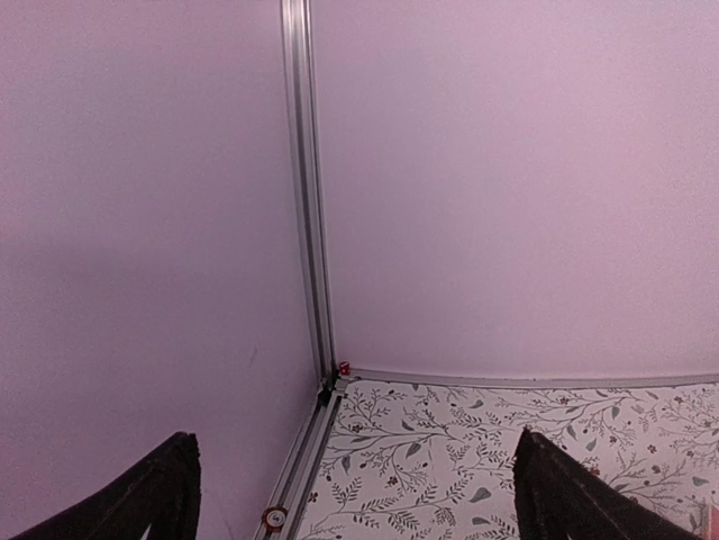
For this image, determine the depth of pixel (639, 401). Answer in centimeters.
50.4 cm
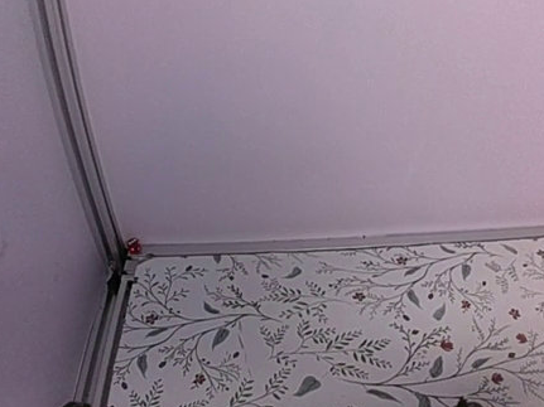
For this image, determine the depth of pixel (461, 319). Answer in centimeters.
49.0 cm
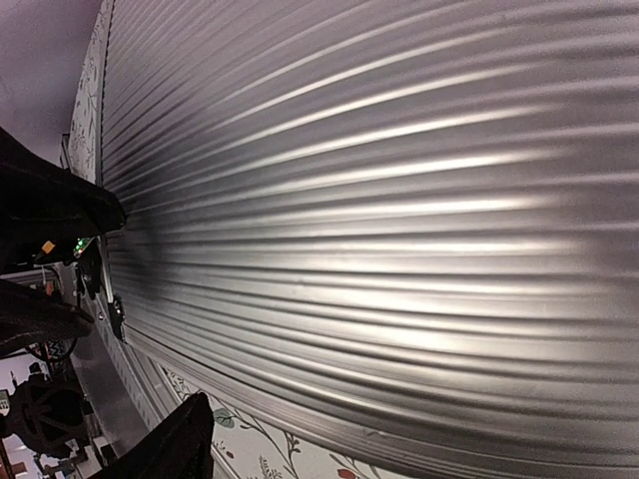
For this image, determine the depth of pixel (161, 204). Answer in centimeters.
7.6 cm
